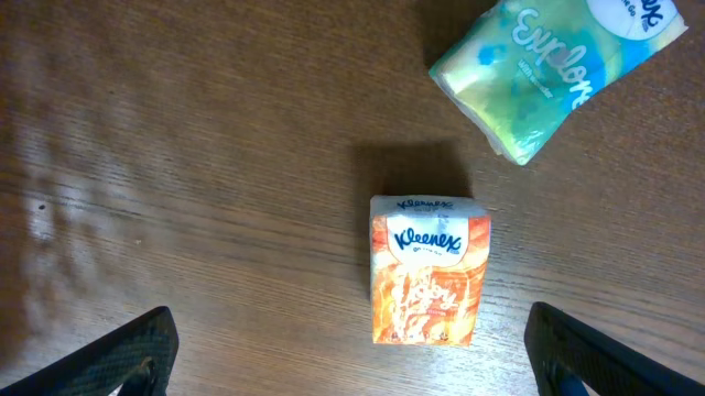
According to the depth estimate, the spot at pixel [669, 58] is 154 millimetres from the camera.
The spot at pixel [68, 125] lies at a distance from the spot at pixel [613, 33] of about 235 millimetres.
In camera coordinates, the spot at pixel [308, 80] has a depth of 161 millimetres.
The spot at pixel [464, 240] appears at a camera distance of 155 millimetres.
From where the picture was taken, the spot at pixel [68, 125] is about 172 millimetres away.
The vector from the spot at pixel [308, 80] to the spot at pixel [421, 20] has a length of 55 millimetres.
